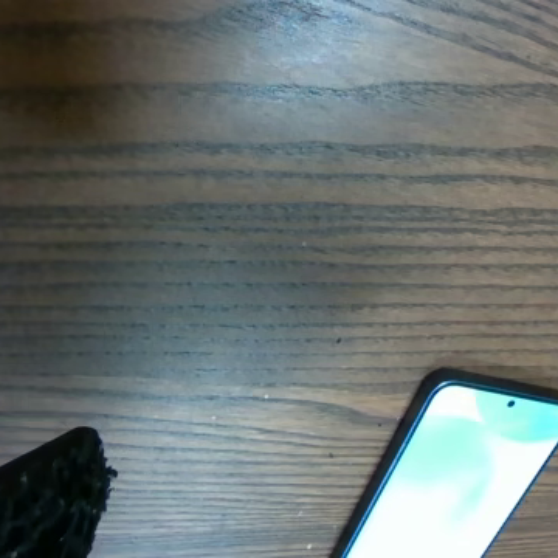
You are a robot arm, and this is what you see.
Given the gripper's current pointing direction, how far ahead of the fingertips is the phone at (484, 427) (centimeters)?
8.6
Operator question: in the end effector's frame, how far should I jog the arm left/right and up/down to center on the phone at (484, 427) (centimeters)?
5.4 to the right / 7.1 down
